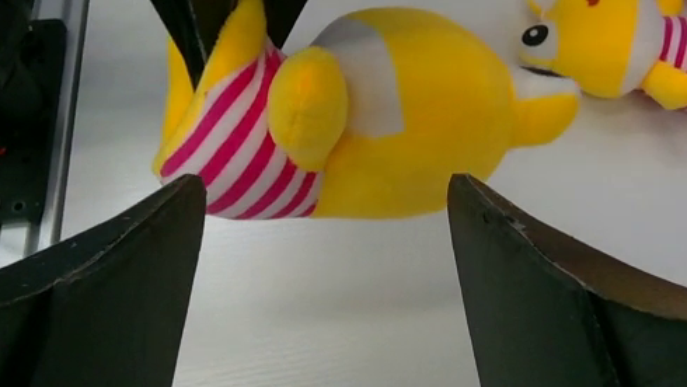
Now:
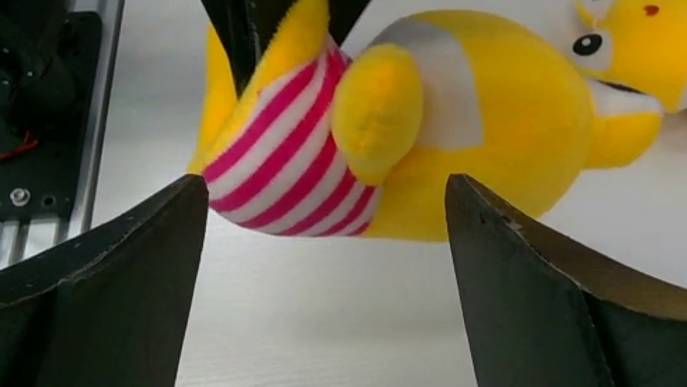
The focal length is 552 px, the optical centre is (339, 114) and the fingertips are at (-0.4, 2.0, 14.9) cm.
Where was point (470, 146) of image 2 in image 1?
[393, 133]
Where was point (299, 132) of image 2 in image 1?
[242, 127]
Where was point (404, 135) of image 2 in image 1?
[331, 126]
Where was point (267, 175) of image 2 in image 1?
[217, 167]
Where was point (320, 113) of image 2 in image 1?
[261, 109]
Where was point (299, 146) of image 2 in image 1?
[243, 139]
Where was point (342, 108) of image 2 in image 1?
[273, 106]
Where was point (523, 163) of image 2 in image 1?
[446, 145]
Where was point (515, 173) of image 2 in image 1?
[439, 154]
